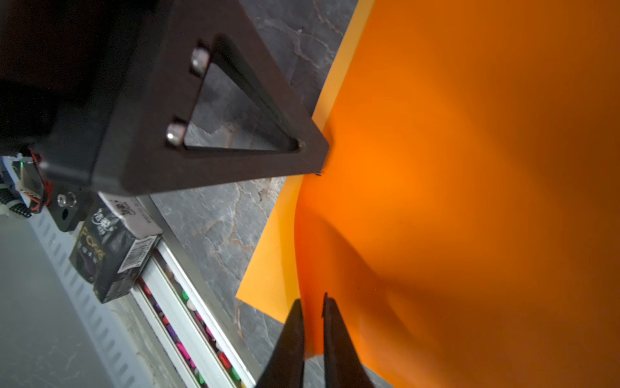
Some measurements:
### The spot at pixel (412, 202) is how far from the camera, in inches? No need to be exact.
approx. 4 in

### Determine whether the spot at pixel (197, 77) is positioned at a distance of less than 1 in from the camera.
no

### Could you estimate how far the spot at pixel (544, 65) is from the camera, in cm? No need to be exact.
approx. 8 cm

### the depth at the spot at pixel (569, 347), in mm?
approx. 83 mm

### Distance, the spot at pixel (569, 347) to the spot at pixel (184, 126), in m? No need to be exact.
approx. 0.16 m

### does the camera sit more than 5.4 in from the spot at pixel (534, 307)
no

